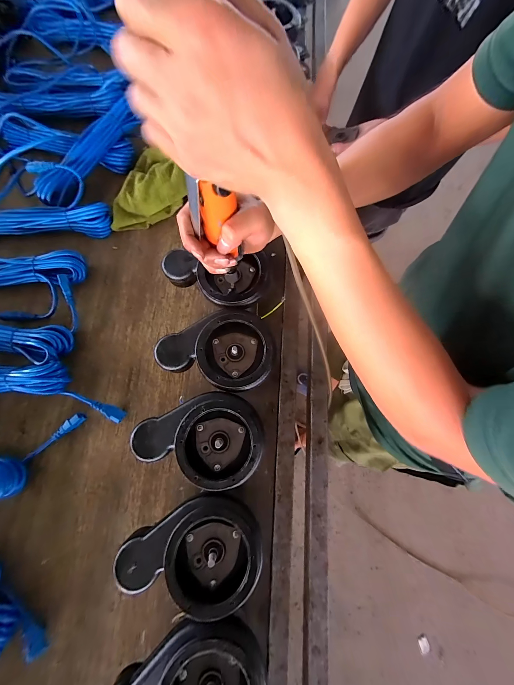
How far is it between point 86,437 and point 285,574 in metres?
0.451

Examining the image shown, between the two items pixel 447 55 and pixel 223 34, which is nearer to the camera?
pixel 223 34

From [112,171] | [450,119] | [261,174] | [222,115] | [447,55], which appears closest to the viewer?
[222,115]

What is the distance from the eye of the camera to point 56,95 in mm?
671

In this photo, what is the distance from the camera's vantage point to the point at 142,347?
543mm

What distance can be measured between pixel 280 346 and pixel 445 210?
1.925 m

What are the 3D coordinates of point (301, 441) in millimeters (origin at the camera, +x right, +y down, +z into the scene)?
(198, 440, 1112)

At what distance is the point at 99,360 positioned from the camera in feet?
1.734

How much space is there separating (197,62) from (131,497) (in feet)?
1.929

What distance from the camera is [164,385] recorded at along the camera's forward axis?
524 millimetres

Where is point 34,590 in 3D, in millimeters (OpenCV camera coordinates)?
(-394, 438, 443)

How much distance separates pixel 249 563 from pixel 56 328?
21.41 inches

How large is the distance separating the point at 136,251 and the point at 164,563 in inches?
23.24

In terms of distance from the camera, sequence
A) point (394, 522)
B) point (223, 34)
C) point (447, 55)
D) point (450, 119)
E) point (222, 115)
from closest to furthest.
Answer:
point (223, 34) < point (222, 115) < point (450, 119) < point (447, 55) < point (394, 522)

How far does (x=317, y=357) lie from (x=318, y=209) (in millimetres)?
401

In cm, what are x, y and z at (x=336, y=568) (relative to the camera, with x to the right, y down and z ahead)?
(35.6, 100.6, 111.4)

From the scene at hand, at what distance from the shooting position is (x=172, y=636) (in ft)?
0.939

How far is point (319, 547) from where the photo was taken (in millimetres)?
451

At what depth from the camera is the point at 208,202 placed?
0.226 metres

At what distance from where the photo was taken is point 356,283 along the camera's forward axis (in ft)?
0.606

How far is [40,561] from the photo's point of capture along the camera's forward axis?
0.448 m

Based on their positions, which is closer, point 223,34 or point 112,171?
point 223,34

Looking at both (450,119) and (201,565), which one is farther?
(201,565)
